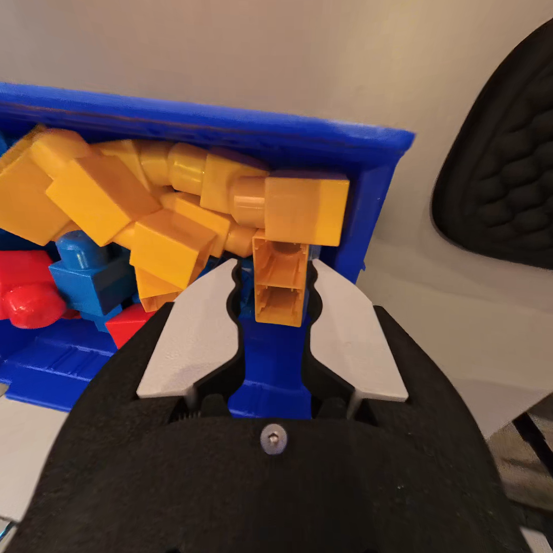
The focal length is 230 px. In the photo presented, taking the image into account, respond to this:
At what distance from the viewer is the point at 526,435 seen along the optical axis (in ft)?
3.39

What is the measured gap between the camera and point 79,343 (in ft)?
0.77

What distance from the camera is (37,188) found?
13.8 cm

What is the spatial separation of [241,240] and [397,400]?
116 millimetres

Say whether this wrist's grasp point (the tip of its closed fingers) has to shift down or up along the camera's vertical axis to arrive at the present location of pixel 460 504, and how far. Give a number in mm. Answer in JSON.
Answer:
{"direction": "down", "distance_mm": 49}

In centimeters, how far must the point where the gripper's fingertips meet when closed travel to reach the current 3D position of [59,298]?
15.1

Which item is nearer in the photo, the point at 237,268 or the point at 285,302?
the point at 237,268

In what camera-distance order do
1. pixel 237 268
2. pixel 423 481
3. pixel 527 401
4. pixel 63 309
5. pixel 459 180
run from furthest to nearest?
pixel 527 401
pixel 63 309
pixel 459 180
pixel 237 268
pixel 423 481

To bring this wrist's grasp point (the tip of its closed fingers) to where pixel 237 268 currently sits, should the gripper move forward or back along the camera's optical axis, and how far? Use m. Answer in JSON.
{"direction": "back", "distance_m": 0.024}

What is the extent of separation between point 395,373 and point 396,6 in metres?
0.18

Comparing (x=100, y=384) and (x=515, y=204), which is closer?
(x=100, y=384)

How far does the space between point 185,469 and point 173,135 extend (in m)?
0.13

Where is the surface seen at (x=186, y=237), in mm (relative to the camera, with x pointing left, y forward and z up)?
(52, 135, 23)

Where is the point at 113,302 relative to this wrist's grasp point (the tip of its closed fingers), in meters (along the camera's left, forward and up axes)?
(0.124, 0.034, -0.028)

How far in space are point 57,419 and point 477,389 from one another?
3151mm

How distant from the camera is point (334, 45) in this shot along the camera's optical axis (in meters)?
0.13

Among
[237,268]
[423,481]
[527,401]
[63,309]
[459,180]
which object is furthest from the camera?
[527,401]

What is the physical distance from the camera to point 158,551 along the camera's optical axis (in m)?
0.04

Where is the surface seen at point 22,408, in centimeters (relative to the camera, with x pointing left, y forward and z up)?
(236.0, 215.7, -123.0)

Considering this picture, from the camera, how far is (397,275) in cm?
19.5

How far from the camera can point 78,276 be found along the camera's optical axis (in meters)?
0.16

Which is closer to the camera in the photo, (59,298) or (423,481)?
(423,481)

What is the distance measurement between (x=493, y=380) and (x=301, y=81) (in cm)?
32.5

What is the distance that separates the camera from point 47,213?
14.7 cm

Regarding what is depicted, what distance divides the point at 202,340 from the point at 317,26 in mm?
171

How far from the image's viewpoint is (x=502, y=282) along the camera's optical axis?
18.4 centimetres

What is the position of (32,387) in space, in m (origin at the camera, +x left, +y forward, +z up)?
(0.210, 0.200, -0.096)
